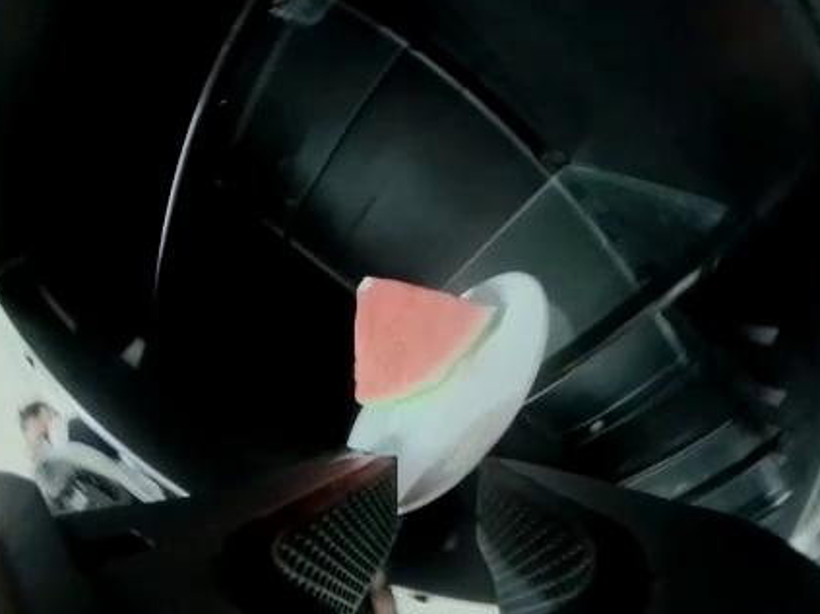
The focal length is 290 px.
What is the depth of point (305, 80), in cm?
25.2
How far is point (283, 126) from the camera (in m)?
0.28
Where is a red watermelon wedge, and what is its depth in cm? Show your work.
Position in the image: (410, 336)
Edge pixels: (356, 340), (474, 343)
Span in the image = √((474 - 356)² + (343 - 340)²) = 118 px
Actual span ≈ 6.1 cm
Distance from the camera = focal length · actual span / span in the image = 290 · 6.1 / 118 = 15.0 cm
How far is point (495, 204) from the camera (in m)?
0.33
